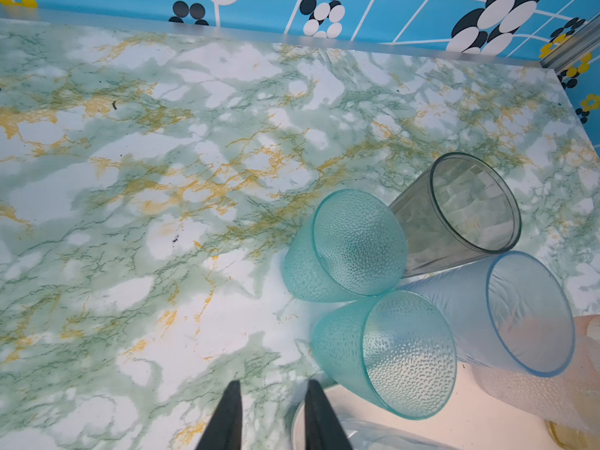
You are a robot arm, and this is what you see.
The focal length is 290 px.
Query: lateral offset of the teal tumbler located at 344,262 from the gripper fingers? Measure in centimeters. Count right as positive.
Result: +5.5
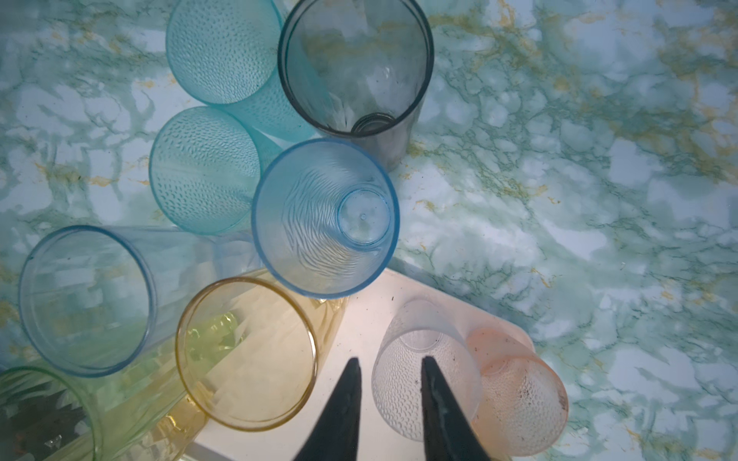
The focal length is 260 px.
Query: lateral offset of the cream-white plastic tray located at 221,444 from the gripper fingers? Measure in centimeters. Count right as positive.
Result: -19.1
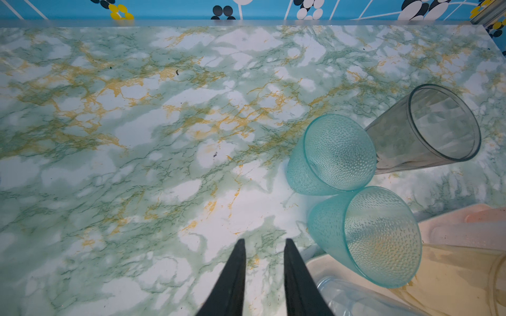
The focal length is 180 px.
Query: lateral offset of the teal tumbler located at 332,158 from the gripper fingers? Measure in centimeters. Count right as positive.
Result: +7.1
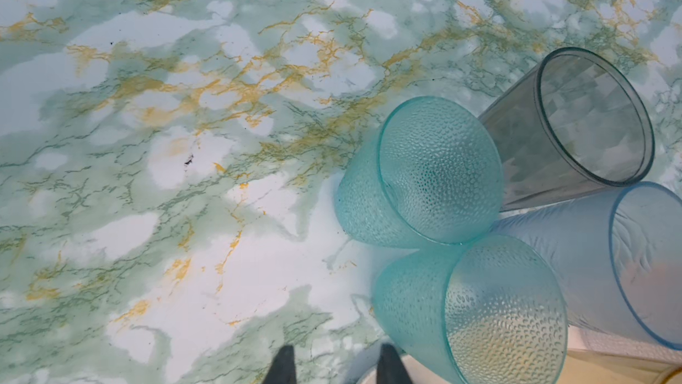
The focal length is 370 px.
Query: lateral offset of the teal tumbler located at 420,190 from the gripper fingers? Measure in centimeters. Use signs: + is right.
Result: +4.7
